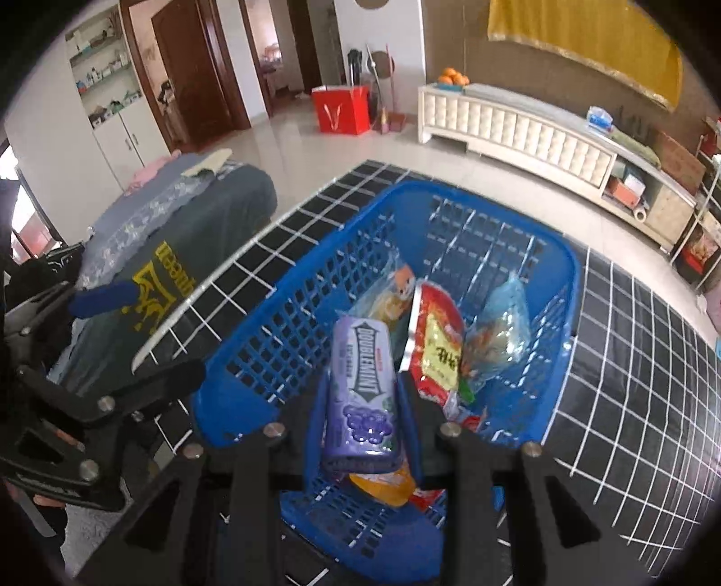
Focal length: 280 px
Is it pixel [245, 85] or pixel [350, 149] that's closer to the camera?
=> pixel [350, 149]
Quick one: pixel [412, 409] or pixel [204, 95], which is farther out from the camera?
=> pixel [204, 95]
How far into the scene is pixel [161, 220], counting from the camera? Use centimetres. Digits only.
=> 48.3
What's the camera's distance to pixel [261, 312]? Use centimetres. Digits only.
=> 17.1
